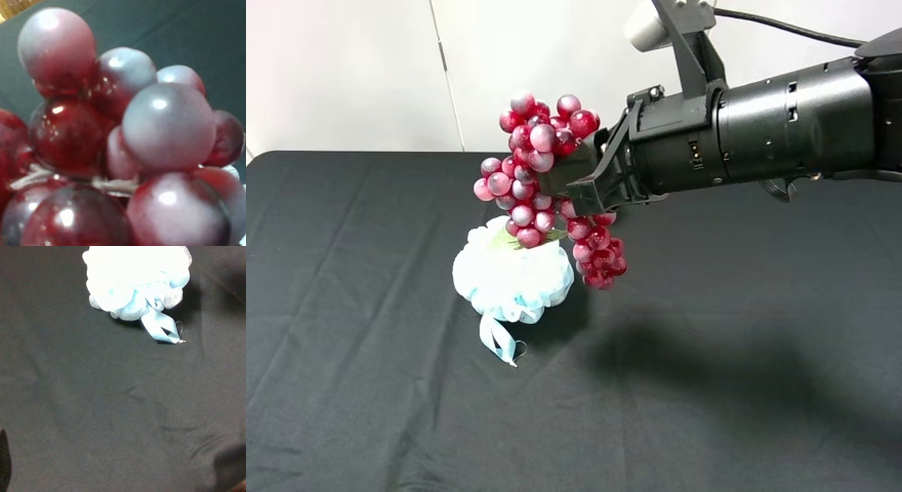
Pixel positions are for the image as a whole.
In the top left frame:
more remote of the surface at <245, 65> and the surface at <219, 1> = The surface at <219, 1>.
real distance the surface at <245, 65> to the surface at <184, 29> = 10.1 centimetres.
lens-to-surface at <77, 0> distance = 60.6 centimetres.
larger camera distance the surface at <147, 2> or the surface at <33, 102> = The surface at <147, 2>.
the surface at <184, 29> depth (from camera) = 52.0 centimetres.
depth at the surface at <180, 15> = 53.9 centimetres.
